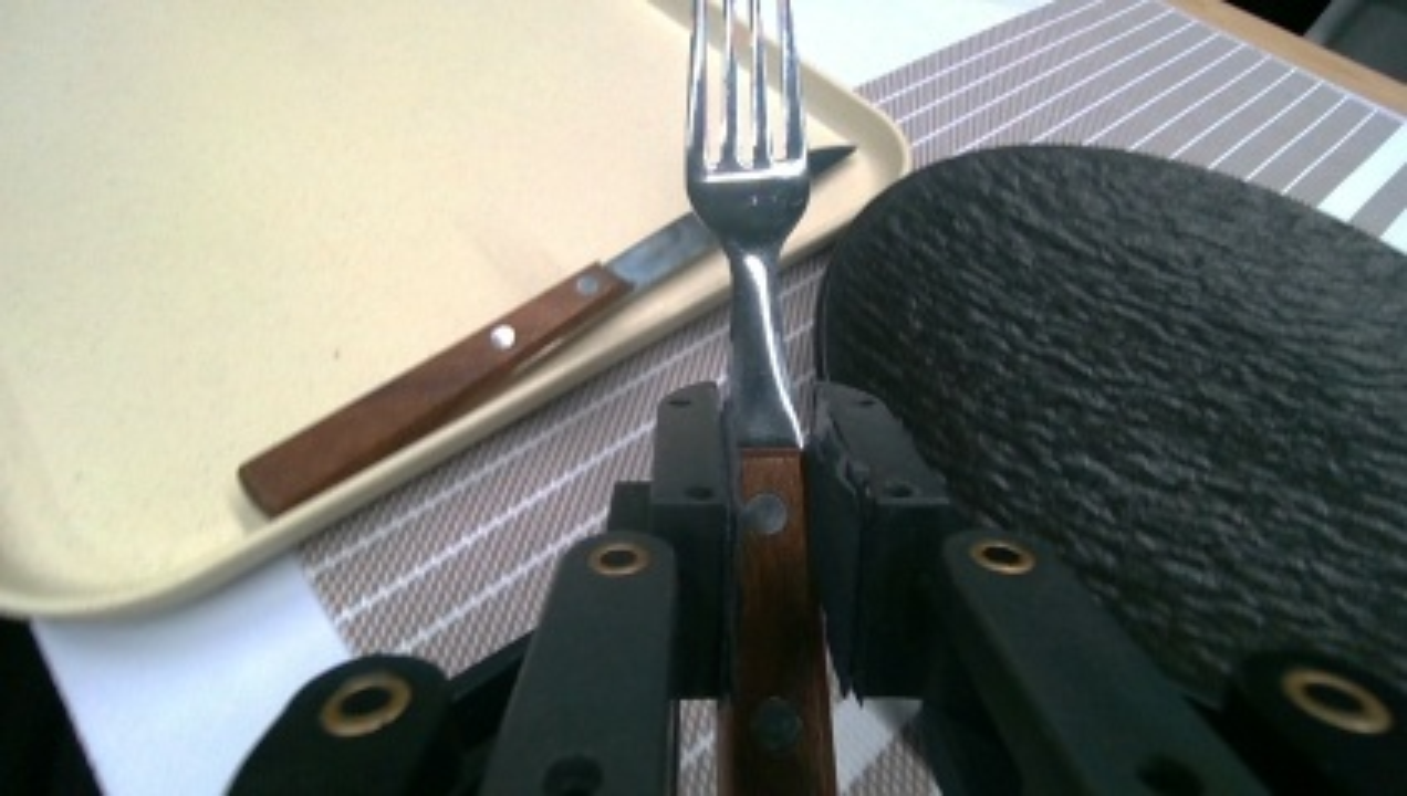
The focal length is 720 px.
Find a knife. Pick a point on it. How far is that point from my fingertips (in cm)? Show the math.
Where the fingertips would meet: pixel (759, 440), depth: about 11.2 cm
Knife: pixel (462, 376), depth: about 16.5 cm
Ahead = object depth - fingertip depth = 16.5 - 11.2 = 5.3 cm
Right of the fingertips: about -6.4 cm
Down from the fingertips: about -1.1 cm
Straight-line distance = sqrt(ahead^2 + right^2 + down^2) = sqrt(5.3^2 + (-6.4)^2 + (-1.1)^2) = 8.4 cm
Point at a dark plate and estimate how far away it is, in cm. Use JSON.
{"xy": [1119, 330], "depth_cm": 20.6}
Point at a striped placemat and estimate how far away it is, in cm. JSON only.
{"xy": [1100, 74], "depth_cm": 31.5}
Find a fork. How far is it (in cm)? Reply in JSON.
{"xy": [748, 184], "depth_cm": 12.4}
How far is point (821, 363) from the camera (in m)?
0.167
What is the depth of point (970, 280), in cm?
20.4
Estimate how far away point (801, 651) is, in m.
0.084
